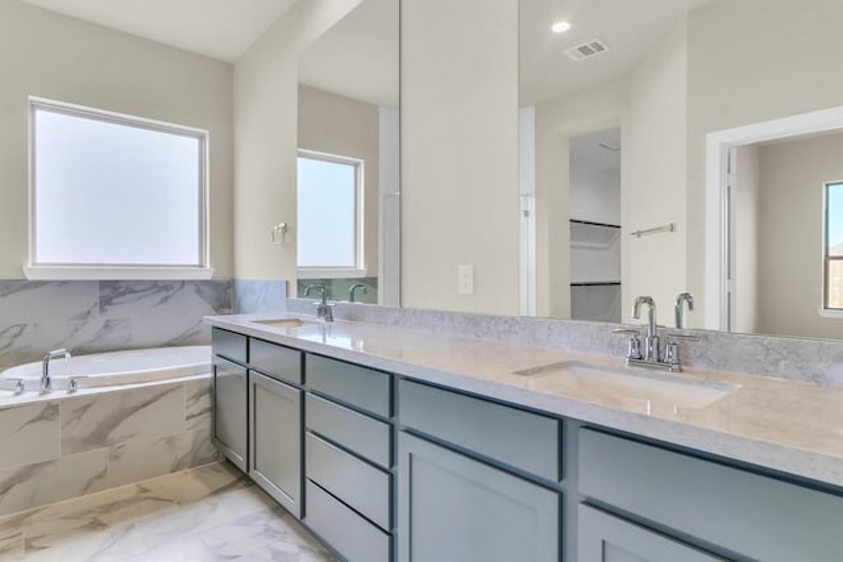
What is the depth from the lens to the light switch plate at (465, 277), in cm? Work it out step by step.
Edges: (465, 264), (466, 294)
Actual size across the line of sight ≈ 12.6 cm
Size in the image = √((466 − 465)² + (294 − 264)²) = 30 px
Focal length ≈ 460 px
Depth = focal length × actual size ÷ size in the image = 460 × 12.6 ÷ 30 = 193.2 cm
